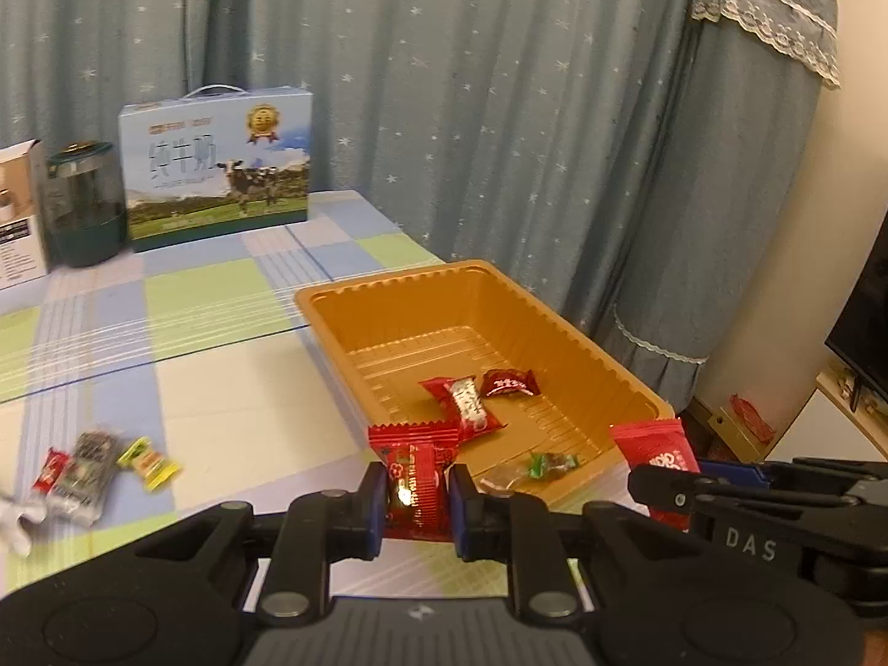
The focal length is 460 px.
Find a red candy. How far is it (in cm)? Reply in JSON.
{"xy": [457, 396], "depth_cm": 35.8}
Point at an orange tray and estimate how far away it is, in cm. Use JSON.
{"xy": [389, 332], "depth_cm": 44.9}
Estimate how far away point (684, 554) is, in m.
0.070
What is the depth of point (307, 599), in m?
0.061
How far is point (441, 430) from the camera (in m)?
0.153
